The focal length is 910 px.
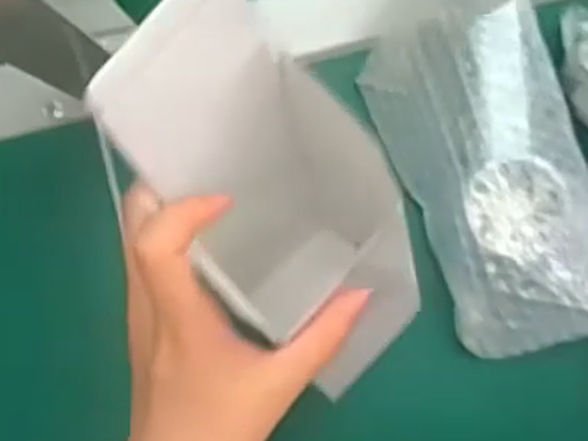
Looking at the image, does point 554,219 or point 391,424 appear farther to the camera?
point 391,424

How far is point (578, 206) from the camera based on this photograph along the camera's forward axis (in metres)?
0.464

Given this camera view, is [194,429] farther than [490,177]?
No

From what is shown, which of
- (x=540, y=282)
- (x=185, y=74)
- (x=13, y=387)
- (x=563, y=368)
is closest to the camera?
(x=185, y=74)

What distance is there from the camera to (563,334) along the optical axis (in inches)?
18.26

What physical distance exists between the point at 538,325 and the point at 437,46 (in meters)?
0.150

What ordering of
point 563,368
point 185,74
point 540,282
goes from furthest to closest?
1. point 563,368
2. point 540,282
3. point 185,74

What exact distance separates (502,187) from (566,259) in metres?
0.047

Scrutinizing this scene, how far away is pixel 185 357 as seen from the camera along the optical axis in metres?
0.327

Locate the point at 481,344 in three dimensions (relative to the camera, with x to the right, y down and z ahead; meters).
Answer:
(0.097, 0.065, 0.480)

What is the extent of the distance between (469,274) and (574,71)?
0.129m

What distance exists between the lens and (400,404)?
0.523 meters

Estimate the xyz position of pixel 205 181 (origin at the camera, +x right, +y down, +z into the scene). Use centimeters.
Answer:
(-3.6, -1.5, 36.5)

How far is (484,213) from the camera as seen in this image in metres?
0.462

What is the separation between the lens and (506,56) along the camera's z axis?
477 millimetres

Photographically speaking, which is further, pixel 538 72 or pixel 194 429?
pixel 538 72

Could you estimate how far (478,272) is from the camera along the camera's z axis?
46.3 centimetres

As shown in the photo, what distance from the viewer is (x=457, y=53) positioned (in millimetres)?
466

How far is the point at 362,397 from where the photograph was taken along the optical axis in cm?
52.4

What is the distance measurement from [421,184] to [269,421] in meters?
0.201

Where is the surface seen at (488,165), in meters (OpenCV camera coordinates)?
(0.097, -0.027, 0.465)

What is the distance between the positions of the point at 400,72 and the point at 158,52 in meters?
0.225

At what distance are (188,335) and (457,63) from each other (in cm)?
22.1
